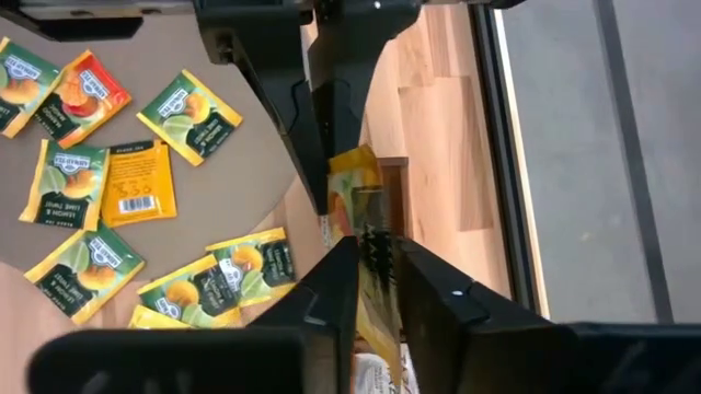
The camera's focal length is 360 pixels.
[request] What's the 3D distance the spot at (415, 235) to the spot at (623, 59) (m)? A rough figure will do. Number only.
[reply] 1.62
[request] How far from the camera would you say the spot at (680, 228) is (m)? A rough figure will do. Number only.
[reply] 1.43
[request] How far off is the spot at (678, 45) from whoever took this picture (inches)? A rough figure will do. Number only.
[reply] 59
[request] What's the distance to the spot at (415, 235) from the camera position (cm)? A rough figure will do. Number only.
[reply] 37
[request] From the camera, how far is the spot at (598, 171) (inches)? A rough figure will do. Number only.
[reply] 54
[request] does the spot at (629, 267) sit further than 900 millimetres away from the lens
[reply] yes
